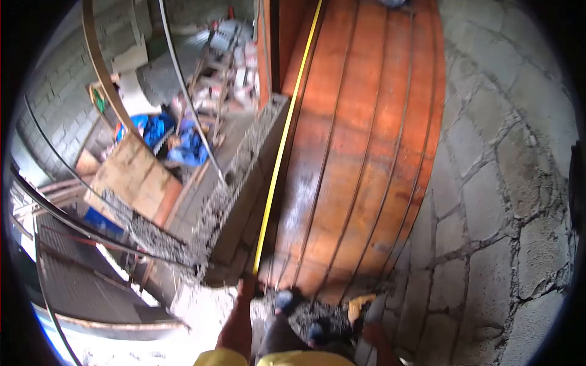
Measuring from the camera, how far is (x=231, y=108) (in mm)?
3376

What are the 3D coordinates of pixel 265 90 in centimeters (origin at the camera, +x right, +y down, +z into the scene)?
(-15.9, -48.8, 84.0)

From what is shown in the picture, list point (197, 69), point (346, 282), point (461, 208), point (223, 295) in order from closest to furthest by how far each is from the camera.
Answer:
point (461, 208) < point (346, 282) < point (223, 295) < point (197, 69)

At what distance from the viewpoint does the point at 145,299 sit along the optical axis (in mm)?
1976

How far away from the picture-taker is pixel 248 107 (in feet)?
11.502

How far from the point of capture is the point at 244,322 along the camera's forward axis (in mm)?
428

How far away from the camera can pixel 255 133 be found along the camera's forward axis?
0.737 metres

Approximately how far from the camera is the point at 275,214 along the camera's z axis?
112.2 cm

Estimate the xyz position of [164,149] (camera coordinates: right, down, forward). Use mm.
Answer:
(-2105, -621, 2403)

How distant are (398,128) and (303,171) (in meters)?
0.573

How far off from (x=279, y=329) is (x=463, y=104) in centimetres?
133.9

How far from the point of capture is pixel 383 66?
31.25 inches

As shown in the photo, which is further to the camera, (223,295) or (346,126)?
(223,295)

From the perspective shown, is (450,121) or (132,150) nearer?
(450,121)

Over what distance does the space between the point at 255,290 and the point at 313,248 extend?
542 mm

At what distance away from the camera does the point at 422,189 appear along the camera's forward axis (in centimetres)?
88.8

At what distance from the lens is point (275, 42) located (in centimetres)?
68.0

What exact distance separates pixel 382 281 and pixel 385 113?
104.1cm

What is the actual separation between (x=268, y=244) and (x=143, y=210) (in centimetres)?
189.2

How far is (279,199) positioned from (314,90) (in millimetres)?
650

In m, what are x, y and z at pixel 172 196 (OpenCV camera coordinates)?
(-1.710, 0.108, 2.175)

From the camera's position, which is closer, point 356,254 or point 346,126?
point 346,126

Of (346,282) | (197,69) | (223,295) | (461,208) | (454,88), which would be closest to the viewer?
(461,208)
